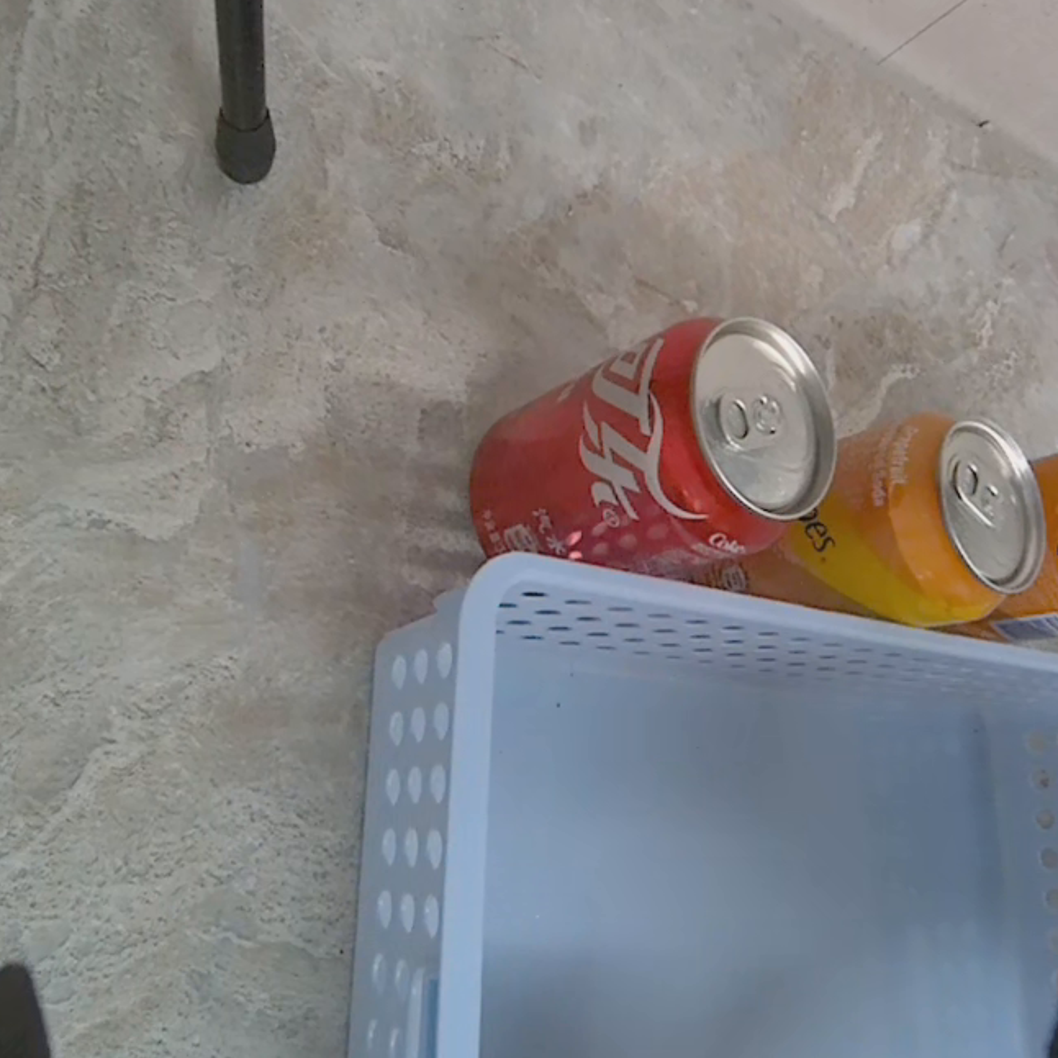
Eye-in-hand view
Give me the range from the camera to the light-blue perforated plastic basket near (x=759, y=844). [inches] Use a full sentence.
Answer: Measured from the camera, the light-blue perforated plastic basket near (x=759, y=844) is 16 inches away.
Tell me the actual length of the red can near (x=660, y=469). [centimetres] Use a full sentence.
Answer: The physical length of the red can near (x=660, y=469) comes to roughly 12 centimetres.
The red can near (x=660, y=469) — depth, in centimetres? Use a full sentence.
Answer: Relative to the camera, the red can near (x=660, y=469) sits at a depth of 29 centimetres.
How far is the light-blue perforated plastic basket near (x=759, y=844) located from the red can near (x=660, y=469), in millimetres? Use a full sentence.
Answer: Measured point to point, the light-blue perforated plastic basket near (x=759, y=844) and the red can near (x=660, y=469) are 176 millimetres apart.
